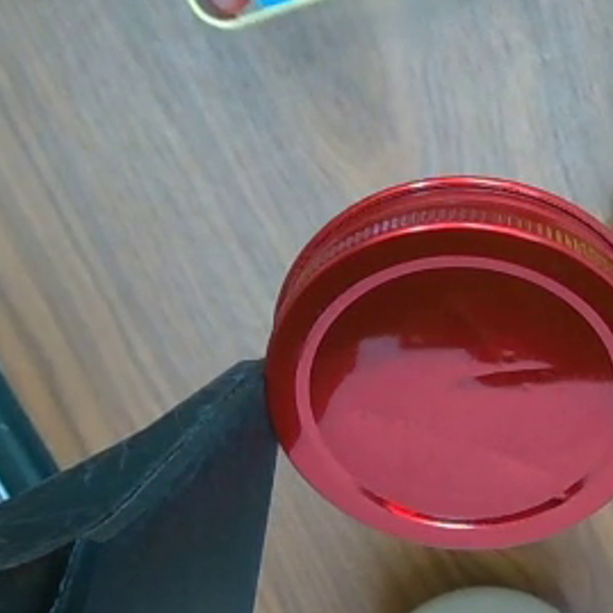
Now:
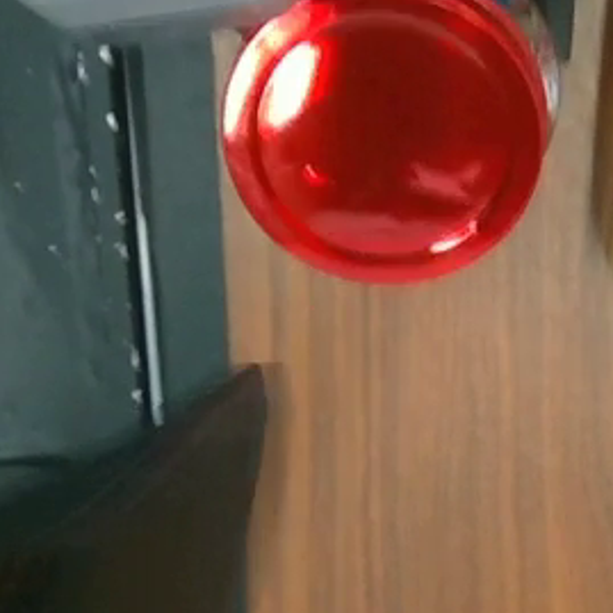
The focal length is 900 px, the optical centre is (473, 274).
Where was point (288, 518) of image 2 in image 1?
[71, 397]
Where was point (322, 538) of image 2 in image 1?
[114, 404]
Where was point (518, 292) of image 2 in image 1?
[154, 72]
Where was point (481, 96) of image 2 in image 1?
out of view
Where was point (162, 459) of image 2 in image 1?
on the gripper
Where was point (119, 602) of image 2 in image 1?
on the gripper
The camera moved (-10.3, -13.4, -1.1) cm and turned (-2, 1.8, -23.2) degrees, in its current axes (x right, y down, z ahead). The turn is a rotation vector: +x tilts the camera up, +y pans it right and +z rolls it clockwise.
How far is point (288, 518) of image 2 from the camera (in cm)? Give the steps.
In image 1: (71, 397)
Lens distortion: small
Without the rotation = (71, 397) rotated by (2, -1.8, 23.2) degrees = (28, 192)
Shift in y = 192 − 518 = -326 px
Pixels from centre = 192 − 274 = -82 px
Depth = (focal length × move down − pixels from centre × move ahead) ÷ shift = (900 × (-13.4) − (-82) × (-1.1)) ÷ (-326) = (-12060 − 90.2) ÷ (-326) = -12150.2 ÷ (-326) = 37.3 cm
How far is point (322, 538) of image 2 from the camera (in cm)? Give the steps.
In image 1: (114, 404)
Lens distortion: small
Without the rotation = (114, 404) rotated by (2, -1.8, 23.2) degrees = (66, 215)
Shift in y = 215 − 538 = -323 px
Pixels from centre = 215 − 274 = -59 px
Depth = (focal length × move down − pixels from centre × move ahead) ÷ shift = (900 × (-13.4) − (-59) × (-1.1)) ÷ (-323) = (-12060 − 64.9) ÷ (-323) = -12124.9 ÷ (-323) = 37.5 cm
